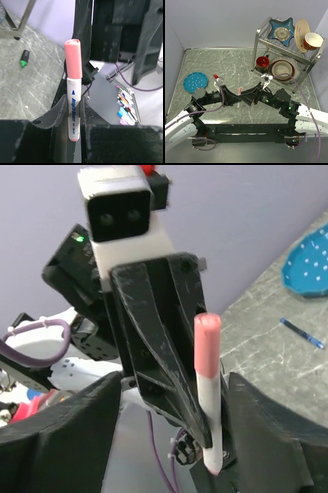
In the direction the gripper is pointing, how far off is the thin blue pen at pixel <302, 333>? 268 mm
Work out how far left or right the thin blue pen at pixel <302, 333> is from the claw. right 215 mm
